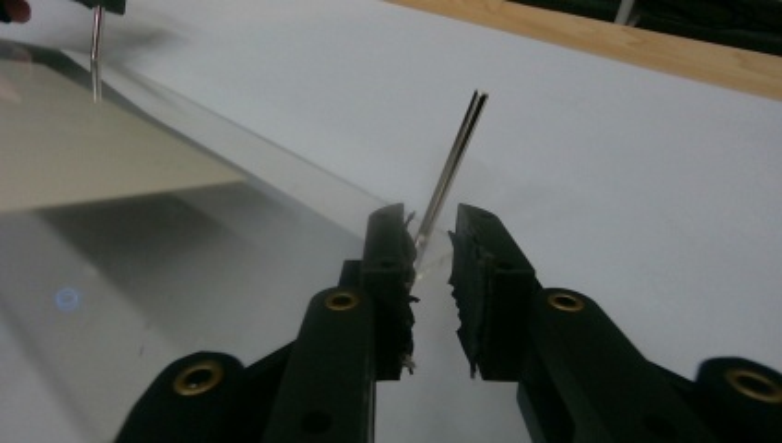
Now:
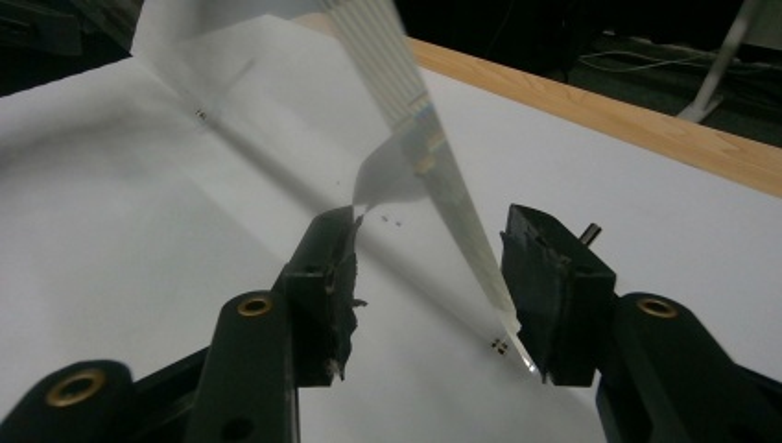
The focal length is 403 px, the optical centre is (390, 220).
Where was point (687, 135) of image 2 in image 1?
[596, 33]
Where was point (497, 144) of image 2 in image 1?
[417, 56]
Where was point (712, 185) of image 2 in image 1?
[617, 71]
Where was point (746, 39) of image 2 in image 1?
out of view
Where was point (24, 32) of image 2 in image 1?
out of view
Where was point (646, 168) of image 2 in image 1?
[559, 63]
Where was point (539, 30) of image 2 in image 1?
out of view
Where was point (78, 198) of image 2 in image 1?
out of view
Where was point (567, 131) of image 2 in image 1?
[484, 37]
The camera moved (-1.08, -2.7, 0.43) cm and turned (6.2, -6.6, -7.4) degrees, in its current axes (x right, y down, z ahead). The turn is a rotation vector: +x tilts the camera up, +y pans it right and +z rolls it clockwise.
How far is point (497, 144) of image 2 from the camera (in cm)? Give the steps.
Match in image 1: (417, 56)
Lens distortion: small
With the camera's turn undone = (417, 56) rotated by (-6.2, 6.6, 7.4) degrees = (480, 110)
Parallax in y = 110 - 144 = -34 px
Pixels from centre = 110 - 220 = -110 px
Depth = (focal length × move down - pixels from centre × move ahead) / parallax = (403 × (-2.7) - (-110) × 0.43) / (-34) = (-1088.1 - (-47.3)) / (-34) = -1040.8 / (-34) = 30.6 cm
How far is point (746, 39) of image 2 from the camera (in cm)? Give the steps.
Match in image 1: out of view, so can't triangulate
Estimated depth ≈ 124.9 cm
